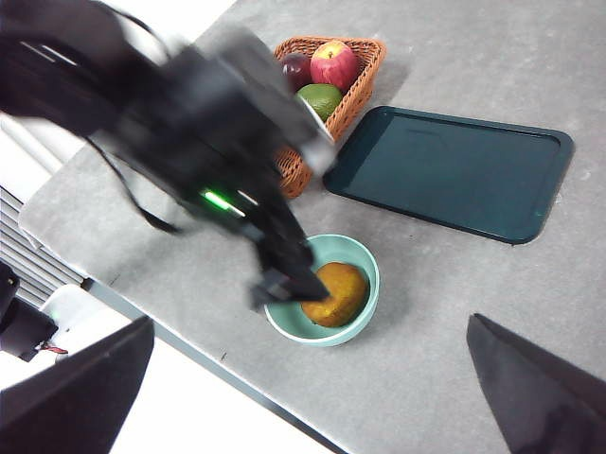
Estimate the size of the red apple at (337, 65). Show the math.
Real span ≈ 6.7 cm
Endpoints: (313, 57), (357, 72)
Span in the image = sqrt((357 - 313)^2 + (72 - 57)^2) = 46 px
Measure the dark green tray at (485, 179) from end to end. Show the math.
Real span ≈ 26.7 cm
Endpoints: (350, 137), (555, 193)
Span in the image = sqrt((555 - 350)^2 + (193 - 137)^2) = 213 px
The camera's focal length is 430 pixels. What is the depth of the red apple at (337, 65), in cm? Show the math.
Distance = focal length * real span / span in the image = 430 * 6.7 / 46 = 62.6 cm
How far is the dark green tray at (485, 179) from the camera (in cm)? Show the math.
Distance = focal length * real span / span in the image = 430 * 26.7 / 213 = 53.9 cm
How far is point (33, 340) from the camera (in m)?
0.543
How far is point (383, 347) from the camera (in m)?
0.424
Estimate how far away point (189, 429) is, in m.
0.436
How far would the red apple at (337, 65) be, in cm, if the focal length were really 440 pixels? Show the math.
Distance = focal length * real span / span in the image = 440 * 6.7 / 46 = 64.1 cm
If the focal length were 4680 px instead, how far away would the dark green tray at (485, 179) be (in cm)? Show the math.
Distance = focal length * real span / span in the image = 4680 * 26.7 / 213 = 586.6 cm
